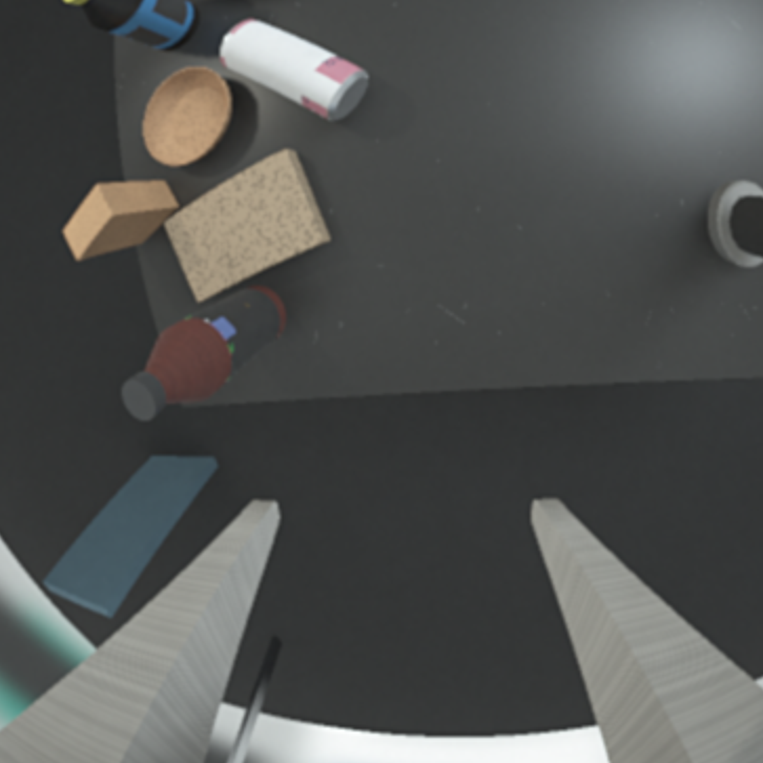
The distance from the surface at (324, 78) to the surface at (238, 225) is 16 centimeters.
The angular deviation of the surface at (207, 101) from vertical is 89°.
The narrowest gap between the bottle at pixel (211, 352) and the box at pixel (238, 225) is 1 centimeter.
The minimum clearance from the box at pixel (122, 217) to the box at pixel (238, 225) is 1 centimeter.
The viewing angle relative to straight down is 26°.
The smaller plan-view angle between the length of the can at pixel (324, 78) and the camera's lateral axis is 35°.
